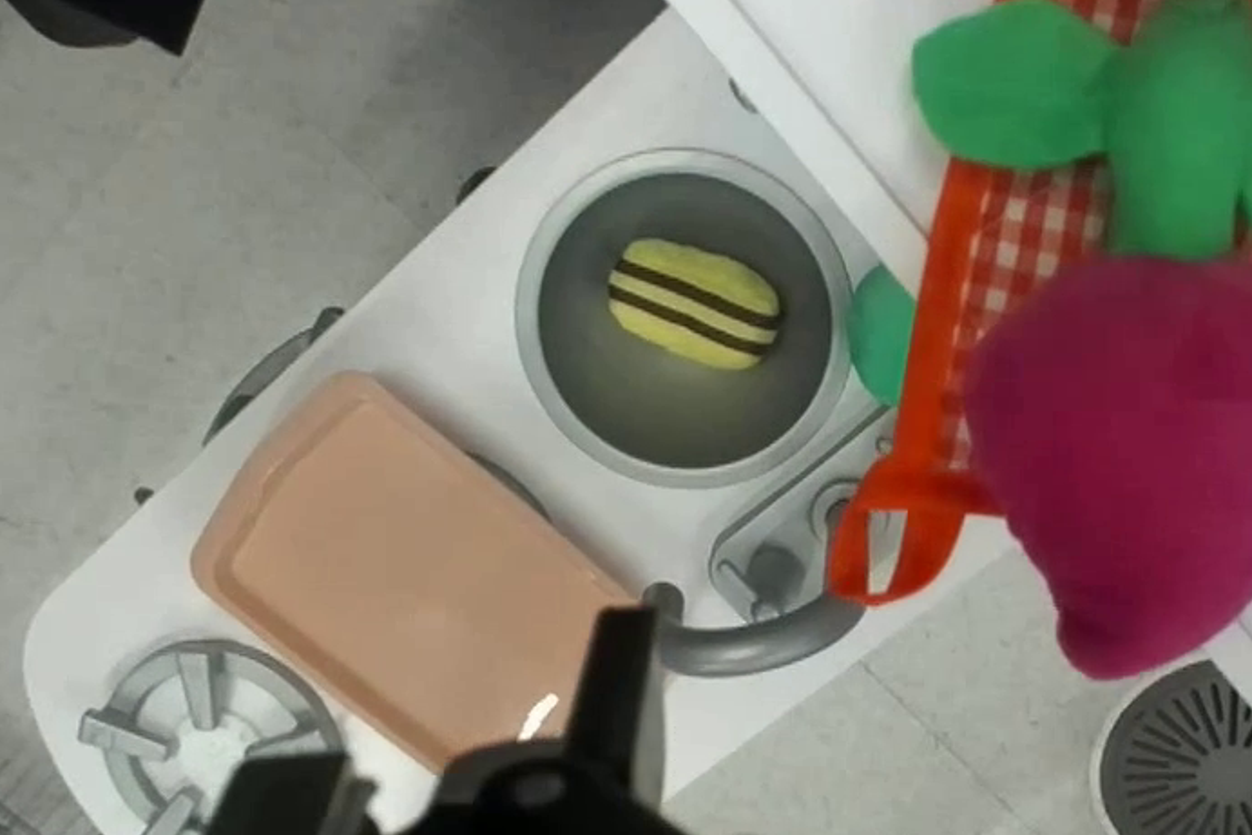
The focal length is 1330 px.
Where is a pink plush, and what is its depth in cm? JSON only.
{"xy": [1158, 392], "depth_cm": 20.0}
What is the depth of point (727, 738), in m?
0.70
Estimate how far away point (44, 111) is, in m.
1.07
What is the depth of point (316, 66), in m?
1.04
